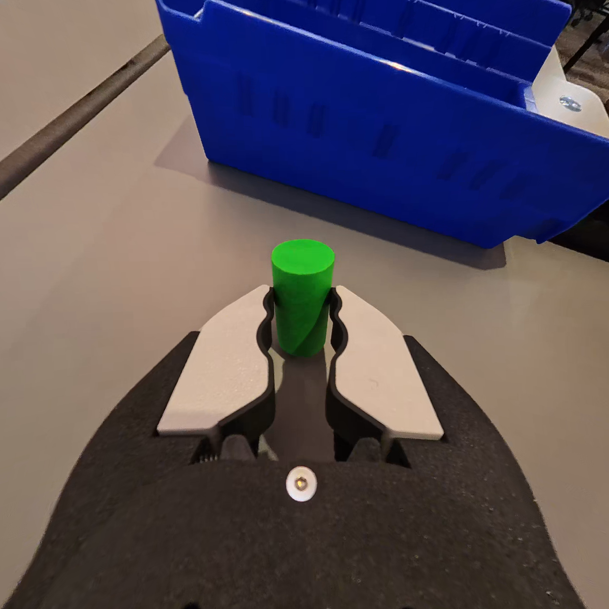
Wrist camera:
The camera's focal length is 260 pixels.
depth from camera for the spot at pixel (320, 259)
Answer in a sentence.
The spot at pixel (320, 259) lies at roughly 11.9 centimeters from the camera.
What's the distance from my viewpoint to the spot at pixel (590, 408)? Answer in a sentence.
The spot at pixel (590, 408) lies at roughly 18.5 centimeters from the camera.
Find the distance between the spot at pixel (235, 240) and the camera. Answer in a sentence.
Looking through the camera, the spot at pixel (235, 240) is about 19.2 centimeters away.
